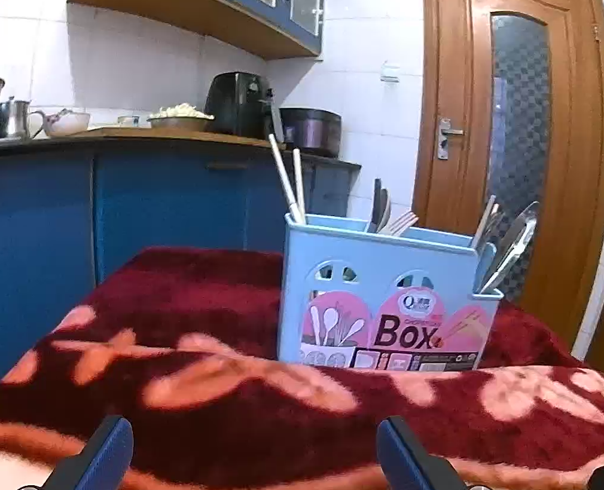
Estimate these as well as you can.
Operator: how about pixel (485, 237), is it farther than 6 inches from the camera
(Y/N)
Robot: Y
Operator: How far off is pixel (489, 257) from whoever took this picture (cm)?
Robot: Close to 31.5 centimeters.
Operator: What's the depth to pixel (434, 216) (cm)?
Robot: 151.8 centimeters from the camera.
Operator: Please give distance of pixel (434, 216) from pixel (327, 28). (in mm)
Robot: 1025 millimeters
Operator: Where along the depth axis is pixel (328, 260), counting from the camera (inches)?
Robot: I'd estimate 10.2 inches.
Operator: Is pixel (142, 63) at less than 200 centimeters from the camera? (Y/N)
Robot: Y
